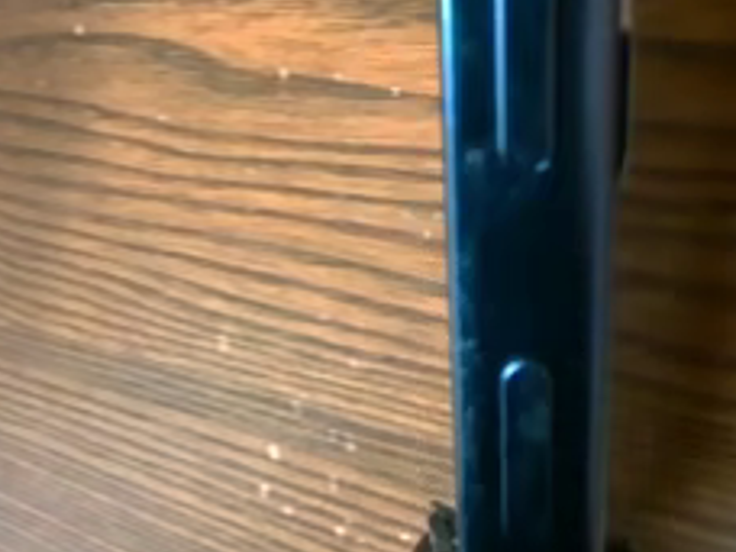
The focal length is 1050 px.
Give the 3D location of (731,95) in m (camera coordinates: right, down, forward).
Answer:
(0.044, -0.022, 0.121)

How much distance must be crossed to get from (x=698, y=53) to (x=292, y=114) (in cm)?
7.5

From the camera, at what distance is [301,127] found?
0.575ft

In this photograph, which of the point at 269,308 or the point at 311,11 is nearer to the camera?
the point at 311,11

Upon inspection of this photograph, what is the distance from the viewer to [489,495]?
0.223 ft

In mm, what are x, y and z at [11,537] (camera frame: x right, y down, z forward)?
(-92, 68, 303)

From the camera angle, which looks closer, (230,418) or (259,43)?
(259,43)

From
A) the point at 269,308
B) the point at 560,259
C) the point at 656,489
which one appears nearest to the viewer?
the point at 560,259

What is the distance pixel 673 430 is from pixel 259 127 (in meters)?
0.09

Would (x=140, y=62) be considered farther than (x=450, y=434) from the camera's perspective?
Yes

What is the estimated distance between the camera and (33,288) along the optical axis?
252 millimetres

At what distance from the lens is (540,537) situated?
0.07 metres

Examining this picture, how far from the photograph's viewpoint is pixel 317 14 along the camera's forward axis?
165mm

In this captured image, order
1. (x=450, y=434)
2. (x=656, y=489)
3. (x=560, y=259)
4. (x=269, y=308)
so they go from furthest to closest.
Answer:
(x=269, y=308) > (x=450, y=434) > (x=656, y=489) > (x=560, y=259)

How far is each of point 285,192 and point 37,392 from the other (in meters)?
0.11

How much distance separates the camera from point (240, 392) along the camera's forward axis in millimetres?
211

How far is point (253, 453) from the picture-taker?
21.4 cm

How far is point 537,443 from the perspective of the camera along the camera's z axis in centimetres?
6.6

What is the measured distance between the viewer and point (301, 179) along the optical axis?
179 mm

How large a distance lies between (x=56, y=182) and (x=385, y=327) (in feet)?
0.30

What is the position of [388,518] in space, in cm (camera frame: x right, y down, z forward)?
(0.5, 4.3, 19.2)

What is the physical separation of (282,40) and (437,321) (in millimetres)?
51

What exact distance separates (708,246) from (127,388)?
0.478 feet
